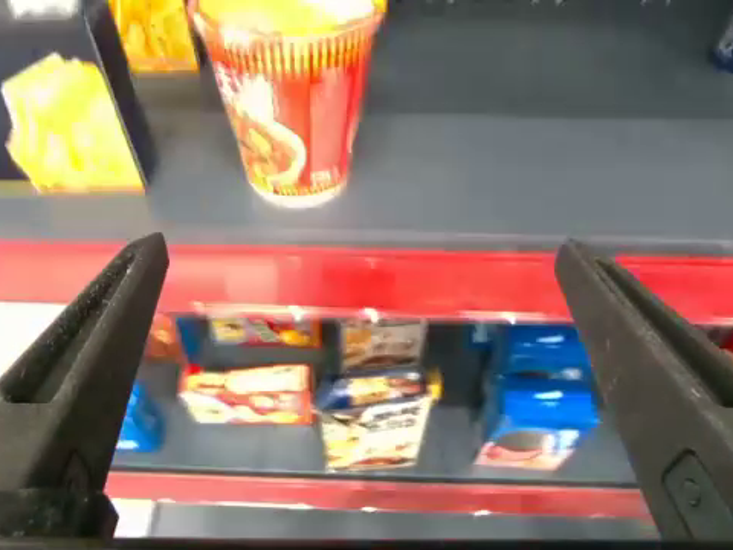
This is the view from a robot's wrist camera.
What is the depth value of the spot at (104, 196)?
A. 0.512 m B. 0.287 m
B
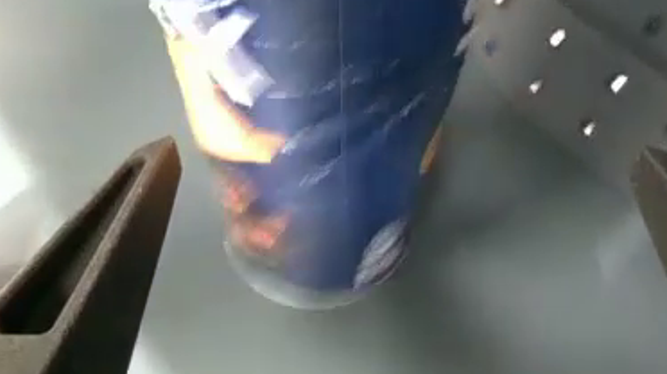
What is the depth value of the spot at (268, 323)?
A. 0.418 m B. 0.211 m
B
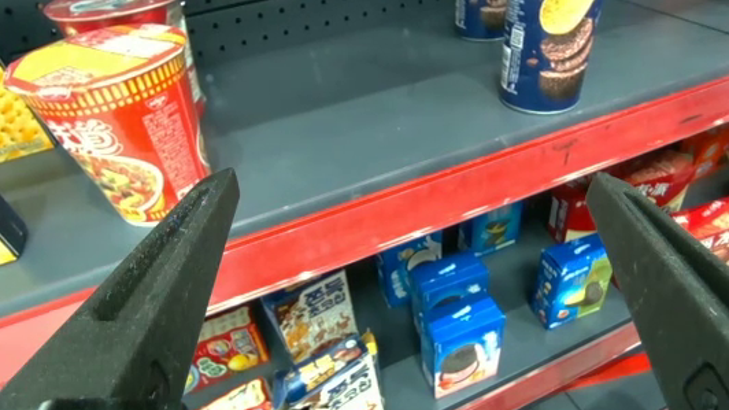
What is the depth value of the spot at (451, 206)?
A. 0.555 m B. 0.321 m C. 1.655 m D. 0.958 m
B
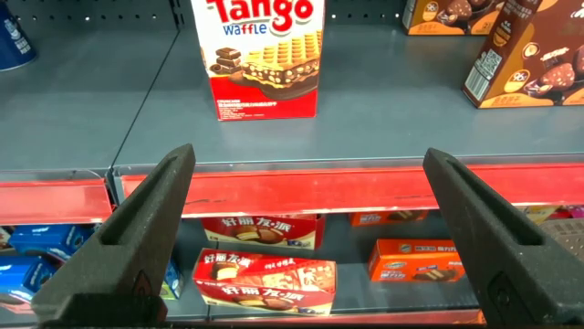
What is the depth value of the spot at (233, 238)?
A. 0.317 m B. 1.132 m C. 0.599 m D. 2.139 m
C
